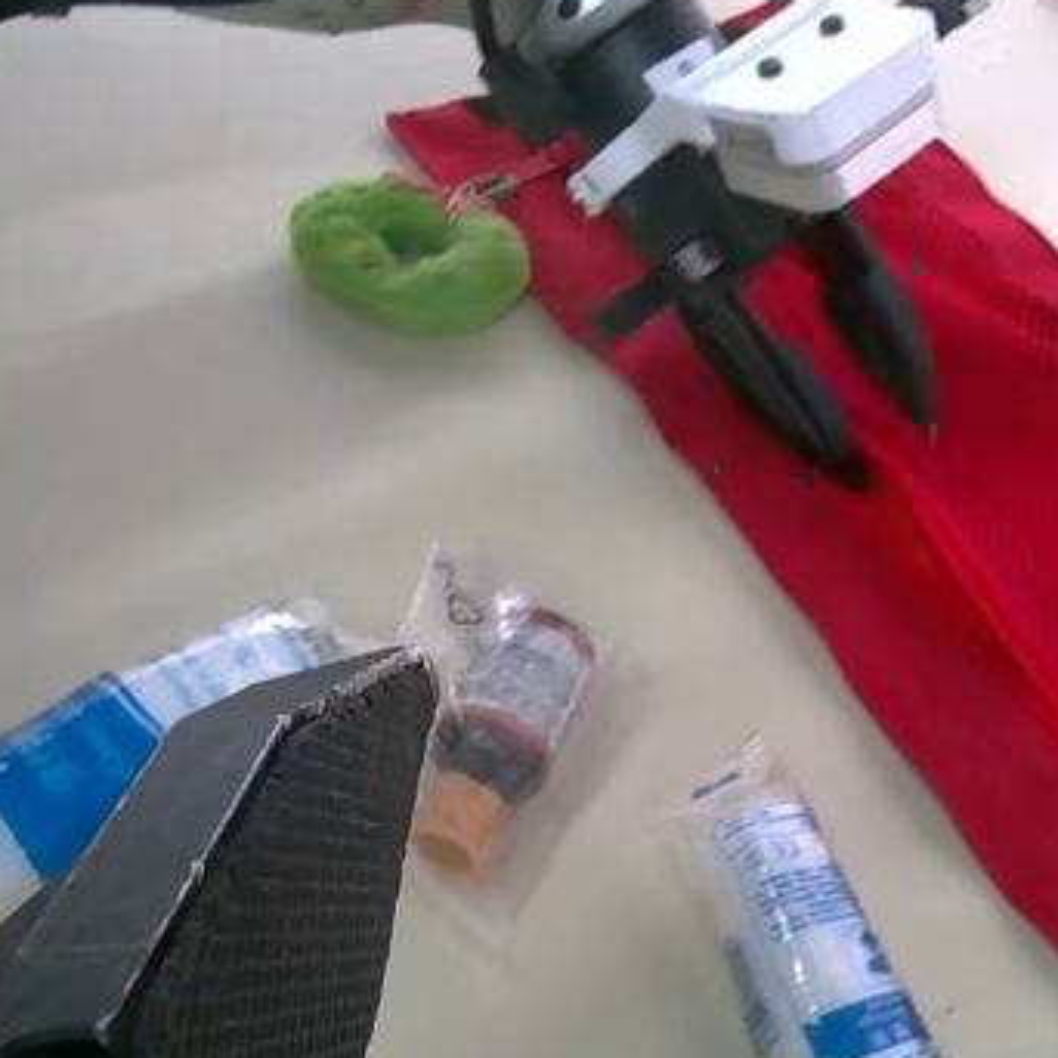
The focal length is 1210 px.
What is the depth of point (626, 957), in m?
0.273
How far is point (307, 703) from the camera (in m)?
0.081
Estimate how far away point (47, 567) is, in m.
0.316
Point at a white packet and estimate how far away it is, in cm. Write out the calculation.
Location: (827, 1010)
Edges: (738, 989), (866, 921)
Apparent size = √((866 - 738)² + (989 - 921)²) = 145 px
Physical size ≈ 3.3 cm
Distance from the camera = focal length · physical size / apparent size = 1210 · 3.3 / 145 = 27.5 cm
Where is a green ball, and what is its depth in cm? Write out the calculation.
Location: (422, 267)
Edges: (291, 214), (517, 298)
Apparent size = √((517 - 291)² + (298 - 214)²) = 241 px
Physical size ≈ 7.6 cm
Distance from the camera = focal length · physical size / apparent size = 1210 · 7.6 / 241 = 38.2 cm
